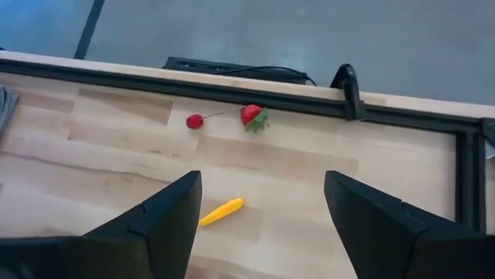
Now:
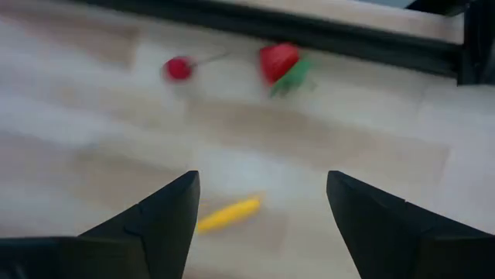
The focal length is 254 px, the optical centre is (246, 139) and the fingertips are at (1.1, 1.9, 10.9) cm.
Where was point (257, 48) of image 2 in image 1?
[239, 109]
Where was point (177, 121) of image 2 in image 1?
[191, 152]
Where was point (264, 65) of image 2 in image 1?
[241, 116]
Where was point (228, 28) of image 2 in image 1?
[222, 99]
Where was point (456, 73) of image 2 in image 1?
[345, 115]
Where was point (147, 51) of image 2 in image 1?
[176, 113]
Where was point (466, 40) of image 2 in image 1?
[346, 98]
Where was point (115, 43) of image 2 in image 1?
[158, 109]
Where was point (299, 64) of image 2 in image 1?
[260, 114]
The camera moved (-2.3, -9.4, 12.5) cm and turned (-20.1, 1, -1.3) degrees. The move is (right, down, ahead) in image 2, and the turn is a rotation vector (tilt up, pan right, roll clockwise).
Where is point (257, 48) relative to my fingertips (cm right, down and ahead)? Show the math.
Match in image 1: (239, 109)
Lens distortion: small
With the camera's turn undone = (239, 109) rotated by (20.1, -1, 1.3) degrees = (235, 10)
Parallax in y = 10 - 48 = -38 px
Pixels from centre = 10 - 139 = -129 px
Depth = (focal length * move down - pixels from centre * move ahead) / parallax = (254 * (-9.4) - (-129) * 12.5) / (-38) = (-2387.6 - (-1612.5)) / (-38) = -775.1 / (-38) = 20.4 cm
Right of the camera = (x - centre x) * depth / focal length = (257 - 246) * 20.4 / 254 = 0.9 cm
Down from the camera = (y - centre y) * depth / focal length = (48 - 139) * 20.4 / 254 = -7.3 cm
Offset = (right, down, depth) - fingertips = (0.9, -7.3, 20.4) - (1.1, 1.9, 10.9) = (-0.2, -9.2, 9.5) cm
Between the fingers? no
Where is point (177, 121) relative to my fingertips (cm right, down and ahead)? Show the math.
Match in image 1: (191, 152)
Lens distortion: small
With the camera's turn undone = (191, 152) rotated by (20.1, -1, 1.3) degrees = (184, 59)
Parallax in y = 59 - 121 = -62 px
Pixels from centre = 59 - 139 = -80 px
Depth = (focal length * move down - pixels from centre * move ahead) / parallax = (254 * (-9.4) - (-80) * 12.5) / (-62) = (-2387.6 - (-1000)) / (-62) = -1387.6 / (-62) = 22.4 cm
Right of the camera = (x - centre x) * depth / focal length = (177 - 246) * 22.4 / 254 = -6.1 cm
Down from the camera = (y - centre y) * depth / focal length = (121 - 139) * 22.4 / 254 = -1.6 cm
Offset = (right, down, depth) - fingertips = (-6.1, -1.6, 22.4) - (1.1, 1.9, 10.9) = (-7.2, -3.5, 11.5) cm
Between the fingers? no
